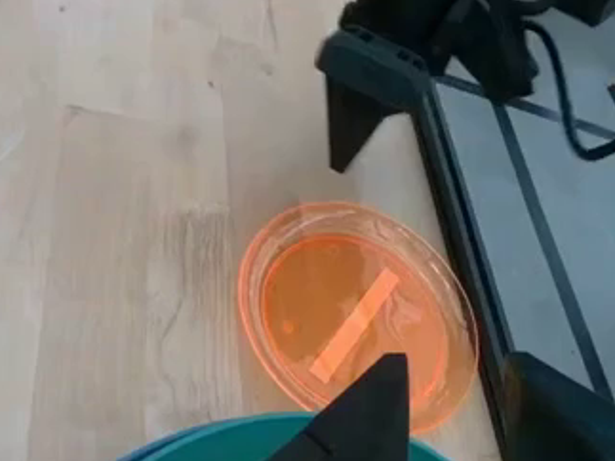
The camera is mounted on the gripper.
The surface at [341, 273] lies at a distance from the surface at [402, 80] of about 5.4in.
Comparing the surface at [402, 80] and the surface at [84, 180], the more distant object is the surface at [84, 180].
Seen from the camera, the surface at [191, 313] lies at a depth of 13.2in.
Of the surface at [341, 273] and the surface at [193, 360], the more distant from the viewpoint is the surface at [341, 273].
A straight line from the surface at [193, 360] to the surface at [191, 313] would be 1.1in long.
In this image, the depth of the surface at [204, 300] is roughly 13.5in.
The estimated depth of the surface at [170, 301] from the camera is 13.2in.
